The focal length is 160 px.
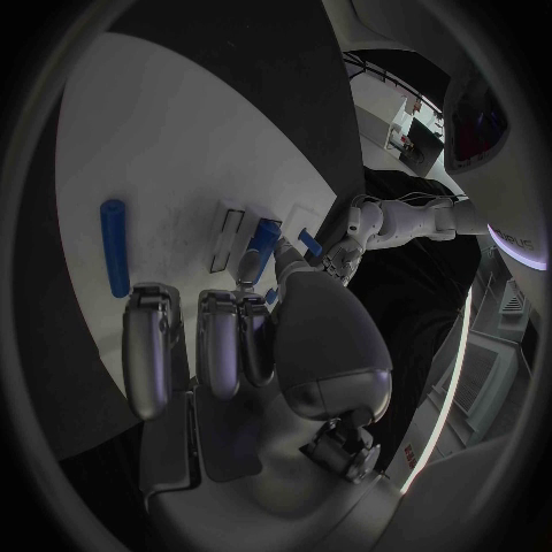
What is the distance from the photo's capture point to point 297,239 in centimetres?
26.9

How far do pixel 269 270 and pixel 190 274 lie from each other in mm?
145

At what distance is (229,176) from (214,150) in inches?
0.92

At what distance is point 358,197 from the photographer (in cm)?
49.5

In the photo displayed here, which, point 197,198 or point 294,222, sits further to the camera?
point 294,222

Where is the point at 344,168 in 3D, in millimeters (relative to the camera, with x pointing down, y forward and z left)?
(-172, 264, -146)

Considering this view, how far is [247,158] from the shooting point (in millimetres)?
112

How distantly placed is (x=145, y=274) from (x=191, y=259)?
42 millimetres

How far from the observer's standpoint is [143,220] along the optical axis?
7.6cm

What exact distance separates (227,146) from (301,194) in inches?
5.30

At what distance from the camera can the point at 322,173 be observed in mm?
213

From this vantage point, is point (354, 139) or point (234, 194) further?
point (354, 139)

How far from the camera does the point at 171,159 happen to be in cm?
7.2

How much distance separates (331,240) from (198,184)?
51.0 centimetres

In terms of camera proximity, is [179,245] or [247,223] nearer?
[179,245]

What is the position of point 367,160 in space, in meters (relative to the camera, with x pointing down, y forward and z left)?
(-0.868, 1.143, -0.898)

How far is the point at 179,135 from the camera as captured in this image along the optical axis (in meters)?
0.067

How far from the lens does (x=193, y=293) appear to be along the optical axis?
0.155m

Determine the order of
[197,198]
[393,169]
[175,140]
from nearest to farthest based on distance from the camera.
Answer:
[175,140], [197,198], [393,169]

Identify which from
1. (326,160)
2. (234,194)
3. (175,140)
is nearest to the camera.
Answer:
(175,140)

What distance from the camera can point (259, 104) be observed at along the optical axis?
0.293 ft

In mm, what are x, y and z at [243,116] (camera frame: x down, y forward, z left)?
(-91, 88, 21)

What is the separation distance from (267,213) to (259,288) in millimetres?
133
